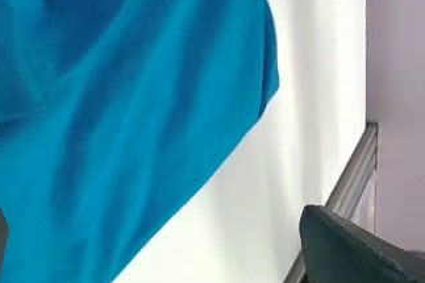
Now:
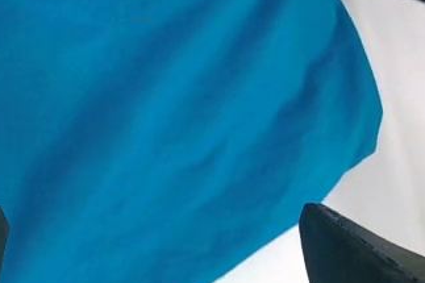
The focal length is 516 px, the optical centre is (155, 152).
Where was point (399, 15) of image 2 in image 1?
[271, 107]
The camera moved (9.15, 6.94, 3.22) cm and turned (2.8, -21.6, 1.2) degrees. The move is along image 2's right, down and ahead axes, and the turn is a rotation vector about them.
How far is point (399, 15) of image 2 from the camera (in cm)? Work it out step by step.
Match in image 1: (271, 107)
Lens distortion: small
Corrected for the turn = (271, 107) rotated by (-2.8, 21.6, -1.2) degrees = (505, 122)
Shift in y = 122 − 15 = 107 px
Pixels from centre = 122 − 152 = -30 px
Depth = (focal length × move down − pixels from centre × move ahead) ÷ shift = (516 × 6.94 − (-30) × 3.22) ÷ 107 = (3581.04 − (-96.6)) ÷ 107 = 3677.64 ÷ 107 = 34.4 cm
